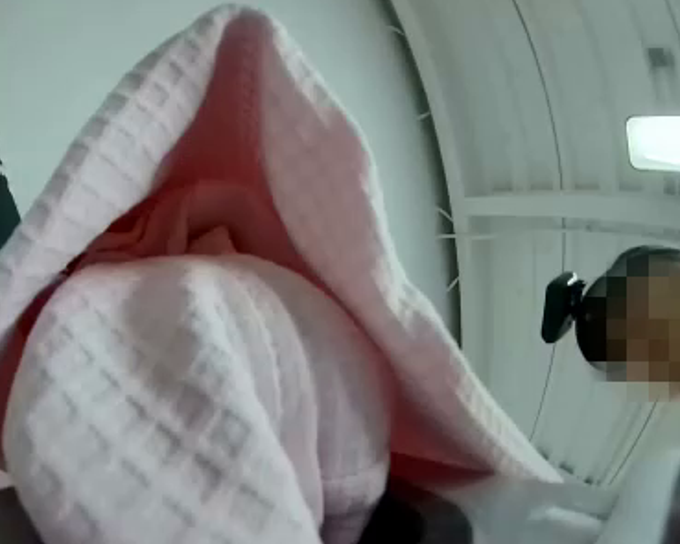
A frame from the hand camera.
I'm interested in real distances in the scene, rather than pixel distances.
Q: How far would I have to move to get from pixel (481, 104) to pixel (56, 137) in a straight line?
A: 6.9 ft
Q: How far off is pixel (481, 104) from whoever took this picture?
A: 5.2 ft
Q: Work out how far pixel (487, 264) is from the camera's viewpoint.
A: 6.0 ft
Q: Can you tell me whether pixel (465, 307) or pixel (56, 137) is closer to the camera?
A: pixel (56, 137)
